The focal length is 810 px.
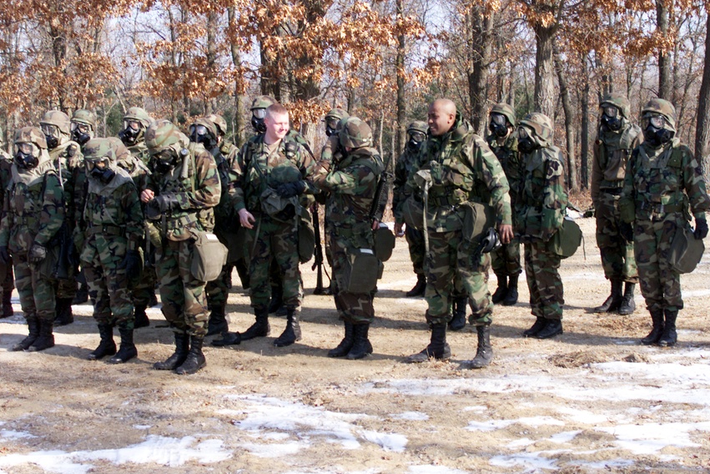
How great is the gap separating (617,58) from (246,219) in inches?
1111

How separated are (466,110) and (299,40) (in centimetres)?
1837

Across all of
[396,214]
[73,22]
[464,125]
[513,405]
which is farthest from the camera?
[73,22]

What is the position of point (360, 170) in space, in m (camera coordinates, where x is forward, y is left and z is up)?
(7.22, -0.04, 0.59)

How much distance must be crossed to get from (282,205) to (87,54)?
12.2 meters

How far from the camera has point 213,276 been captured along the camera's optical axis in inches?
271

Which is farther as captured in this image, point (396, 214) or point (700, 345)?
point (396, 214)

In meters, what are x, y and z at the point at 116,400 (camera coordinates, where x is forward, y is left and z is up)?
(6.46, 1.90, -1.31)

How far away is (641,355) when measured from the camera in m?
7.22

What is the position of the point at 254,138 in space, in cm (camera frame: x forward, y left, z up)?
(836, 105, 102)

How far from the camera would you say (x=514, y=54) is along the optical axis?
29.7 meters

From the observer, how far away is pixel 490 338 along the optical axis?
324 inches

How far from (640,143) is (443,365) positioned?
3045mm

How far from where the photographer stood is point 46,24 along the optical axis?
19371 millimetres

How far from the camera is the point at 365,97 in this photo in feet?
125

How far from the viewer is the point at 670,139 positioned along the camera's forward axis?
24.6 feet

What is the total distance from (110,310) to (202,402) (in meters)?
1.74

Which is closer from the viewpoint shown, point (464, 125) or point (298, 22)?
point (464, 125)

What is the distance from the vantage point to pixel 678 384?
6.41 m

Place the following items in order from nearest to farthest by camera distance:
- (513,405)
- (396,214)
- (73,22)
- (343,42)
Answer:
1. (513,405)
2. (396,214)
3. (343,42)
4. (73,22)

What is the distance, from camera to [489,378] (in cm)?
677

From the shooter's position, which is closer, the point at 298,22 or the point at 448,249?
the point at 448,249

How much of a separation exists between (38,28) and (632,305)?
19.3m
